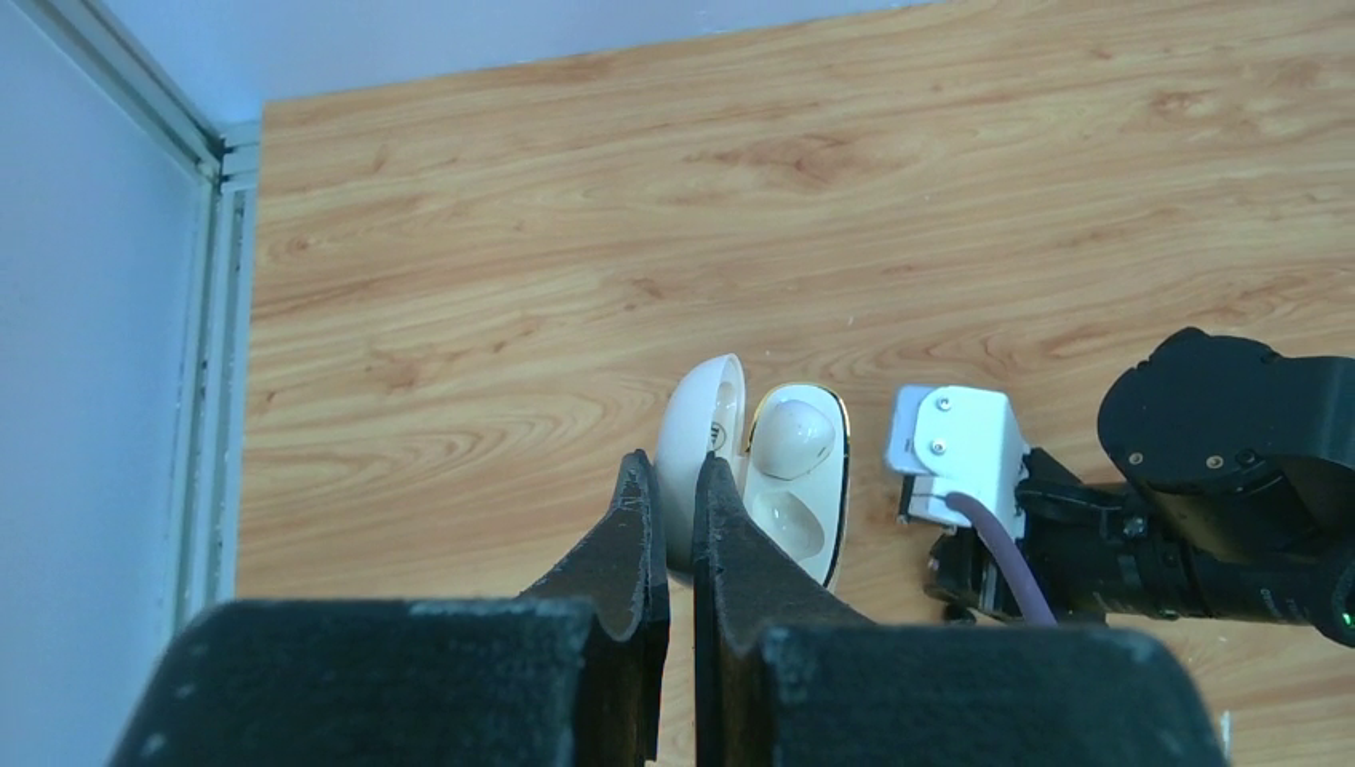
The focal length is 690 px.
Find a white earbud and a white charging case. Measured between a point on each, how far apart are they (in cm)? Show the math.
White earbud: pixel (793, 432), depth ≈ 15.1 cm
White charging case: pixel (798, 507), depth ≈ 14.7 cm
Difference in the image plane ≈ 1.6 cm
Depth difference = 15.1 - 14.7 = 0.4 cm
Distance = sqrt(difference in the image plane^2 + depth difference^2) = sqrt(1.6^2 + 0.4^2) = 1.6 cm
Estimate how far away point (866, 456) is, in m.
0.452
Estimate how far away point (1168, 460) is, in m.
0.212
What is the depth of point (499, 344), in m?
0.487
